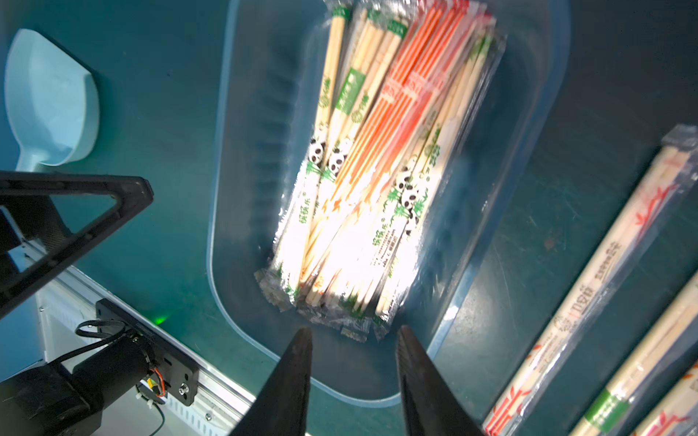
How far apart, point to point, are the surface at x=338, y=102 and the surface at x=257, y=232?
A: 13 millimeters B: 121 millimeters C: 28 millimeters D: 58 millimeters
B: 121 millimeters

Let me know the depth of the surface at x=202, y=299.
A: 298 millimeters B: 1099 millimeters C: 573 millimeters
A: 298 millimeters

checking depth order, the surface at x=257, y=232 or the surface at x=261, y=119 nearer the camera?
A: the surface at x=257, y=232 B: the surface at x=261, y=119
B: the surface at x=261, y=119

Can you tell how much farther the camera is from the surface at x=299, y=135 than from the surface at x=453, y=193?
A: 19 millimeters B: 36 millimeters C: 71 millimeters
B: 36 millimeters

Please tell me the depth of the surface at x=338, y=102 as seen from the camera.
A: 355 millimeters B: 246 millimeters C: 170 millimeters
C: 170 millimeters

